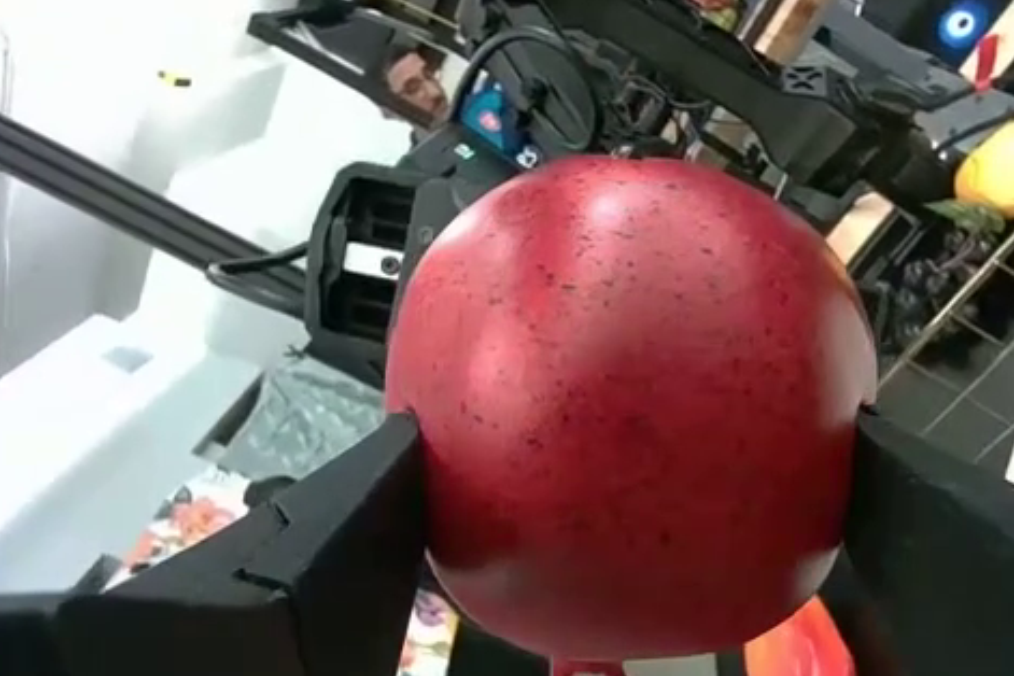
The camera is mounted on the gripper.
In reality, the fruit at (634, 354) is 6.4 cm wide.
